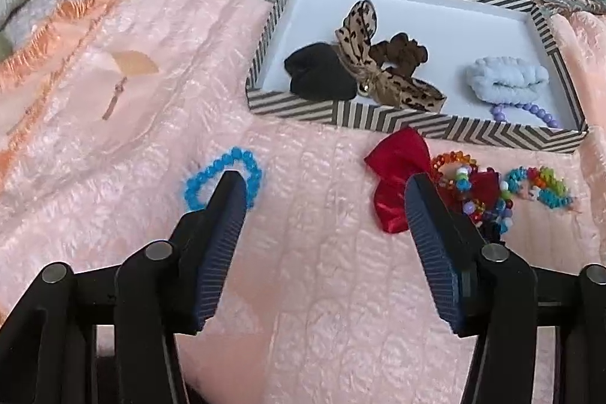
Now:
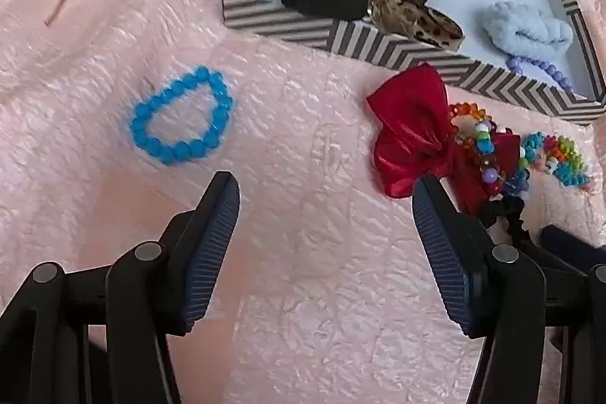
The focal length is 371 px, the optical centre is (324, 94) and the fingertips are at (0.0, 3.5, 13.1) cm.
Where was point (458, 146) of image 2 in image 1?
[442, 188]
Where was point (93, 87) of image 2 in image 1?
[152, 167]
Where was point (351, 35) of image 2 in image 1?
[349, 111]
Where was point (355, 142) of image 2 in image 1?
[359, 194]
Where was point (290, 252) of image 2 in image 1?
[311, 279]
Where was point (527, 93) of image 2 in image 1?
[506, 135]
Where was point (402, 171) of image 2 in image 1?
[397, 212]
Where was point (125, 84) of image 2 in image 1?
[178, 165]
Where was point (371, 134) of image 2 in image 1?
[371, 187]
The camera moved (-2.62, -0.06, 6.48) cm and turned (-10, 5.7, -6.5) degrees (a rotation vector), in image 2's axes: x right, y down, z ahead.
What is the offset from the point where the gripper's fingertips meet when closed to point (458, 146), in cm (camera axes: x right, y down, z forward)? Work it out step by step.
Same point in image 1: (442, 188)
Lens distortion: small
Corrected for the turn = (442, 188) rotated by (10, -5.7, 6.5) degrees = (392, 130)
Disparity in x = 392 - 458 = -66 px
Pixels from centre = 392 - 324 = 68 px
Depth = (focal length · move right - pixels from centre · move ahead) / disparity = (371 · (-2.62) - 68 · 6.48) / (-66) = (-972.02 - 440.64) / (-66) = -1412.66 / (-66) = 21.4 cm
Right of the camera ≈ 8.2 cm
Down from the camera ≈ 3.2 cm
From the fingertips = (right, down, depth) - fingertips = (8.2, 3.2, 21.4) - (0.0, 3.5, 13.1) = (8.2, -0.3, 8.3) cm
Between the fingers? no
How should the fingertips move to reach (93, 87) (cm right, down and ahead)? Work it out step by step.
Same point in image 1: (152, 167)
Lens distortion: too large to triangulate
Depth by eye ≈ 18.5 cm
Right of the camera ≈ -13.4 cm
Down from the camera ≈ -0.4 cm
From the fingertips = (right, down, depth) - fingertips = (-13.4, -0.4, 18.5) - (0.0, 3.5, 13.1) = (-13.4, -3.9, 5.4) cm
Between the fingers? no
